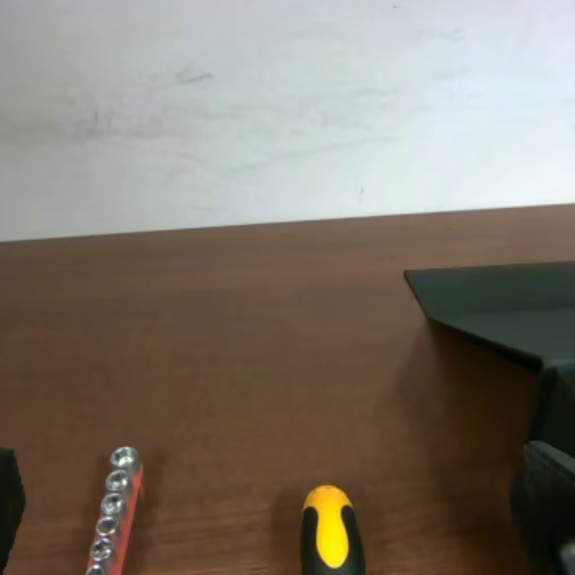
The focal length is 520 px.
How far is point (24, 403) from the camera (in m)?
0.362
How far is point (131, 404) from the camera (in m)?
0.357
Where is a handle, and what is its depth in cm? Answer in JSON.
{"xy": [329, 535], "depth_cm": 23.3}
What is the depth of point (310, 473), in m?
0.303
